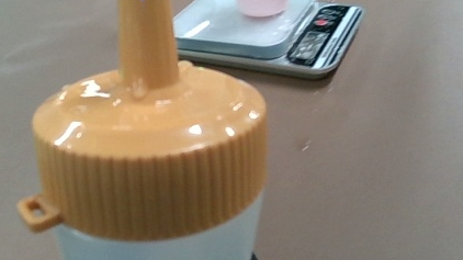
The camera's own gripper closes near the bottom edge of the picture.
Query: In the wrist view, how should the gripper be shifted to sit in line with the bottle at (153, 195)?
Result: left by 0.0 in and up by 2.0 in
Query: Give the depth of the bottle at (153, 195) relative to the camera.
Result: 3.2 in
